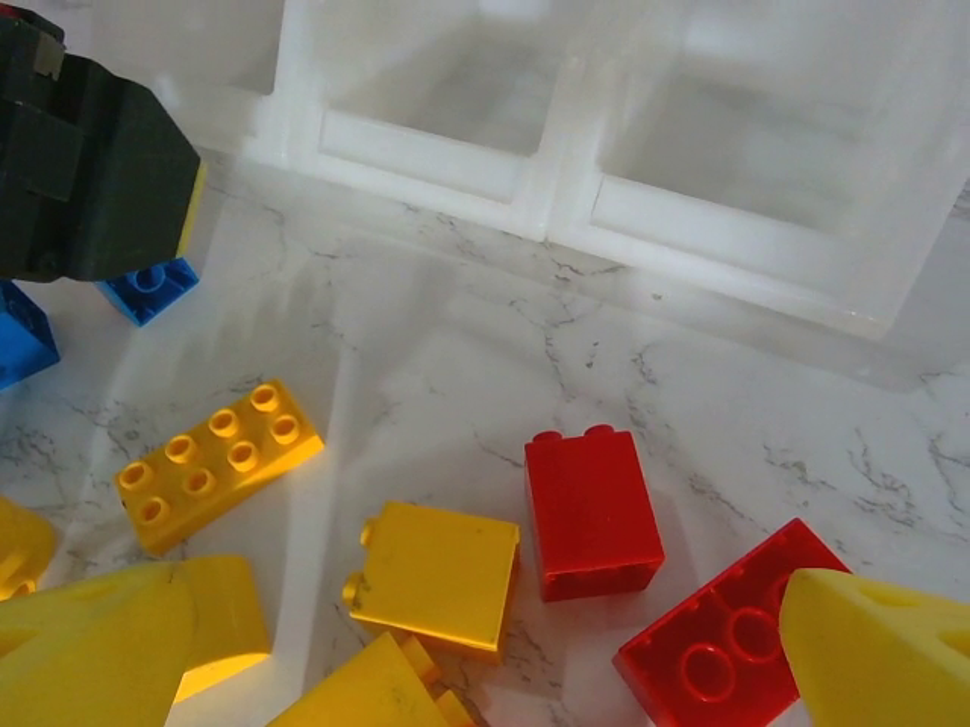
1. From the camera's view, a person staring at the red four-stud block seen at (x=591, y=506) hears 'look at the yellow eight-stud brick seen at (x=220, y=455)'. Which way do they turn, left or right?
Left
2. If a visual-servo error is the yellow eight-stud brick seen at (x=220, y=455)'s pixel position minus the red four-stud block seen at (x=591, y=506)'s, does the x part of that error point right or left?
Left
